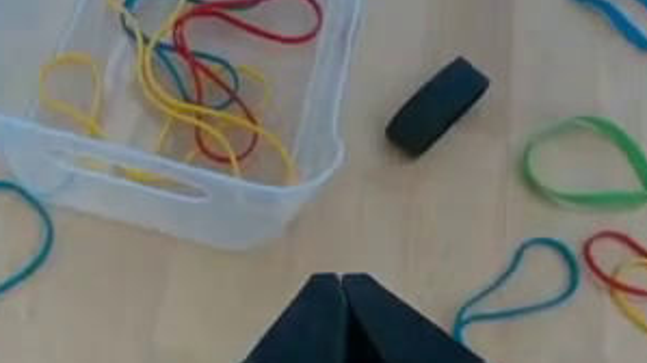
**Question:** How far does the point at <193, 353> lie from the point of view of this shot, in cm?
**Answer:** 27.1 centimetres

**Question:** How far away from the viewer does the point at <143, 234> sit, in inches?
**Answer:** 11.4 inches

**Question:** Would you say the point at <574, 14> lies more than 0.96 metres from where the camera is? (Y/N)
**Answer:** N

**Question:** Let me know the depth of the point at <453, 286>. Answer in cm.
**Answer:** 30.9 centimetres

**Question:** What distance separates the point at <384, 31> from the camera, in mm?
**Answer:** 364 millimetres

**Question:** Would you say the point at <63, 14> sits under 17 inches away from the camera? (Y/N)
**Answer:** Y

